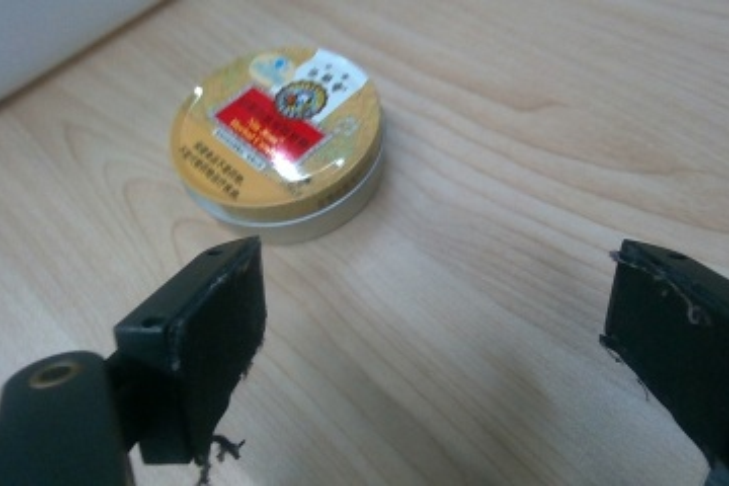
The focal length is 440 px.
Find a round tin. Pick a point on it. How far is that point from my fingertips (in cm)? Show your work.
Where the fingertips would meet: at (426, 268), depth ≈ 11.2 cm
Round tin: at (274, 144), depth ≈ 13.9 cm
Ahead = object depth − fingertip depth = 13.9 − 11.2 = 2.7 cm
Right of the fingertips ≈ -4.6 cm
Down from the fingertips ≈ -3.7 cm
Straight-line distance = √(ahead² + right² + down²) = √(2.7² + (-4.6)² + (-3.7)²) = 6.5 cm
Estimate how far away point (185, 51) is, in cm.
20.0
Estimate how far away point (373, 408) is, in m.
0.122
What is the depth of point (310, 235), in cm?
14.5
